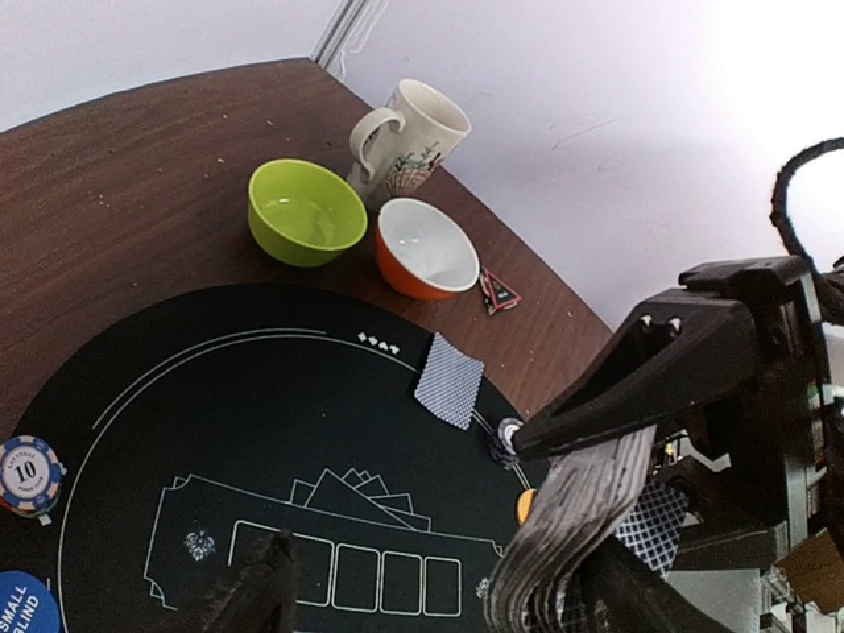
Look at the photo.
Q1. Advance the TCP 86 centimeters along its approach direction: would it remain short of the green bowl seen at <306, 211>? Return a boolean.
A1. False

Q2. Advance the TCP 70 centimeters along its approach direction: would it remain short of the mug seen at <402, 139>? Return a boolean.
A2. False

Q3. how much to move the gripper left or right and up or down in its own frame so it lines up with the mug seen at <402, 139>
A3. Left: 1.5 inches, up: 3.4 inches.

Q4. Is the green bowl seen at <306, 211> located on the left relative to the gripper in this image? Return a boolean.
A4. True

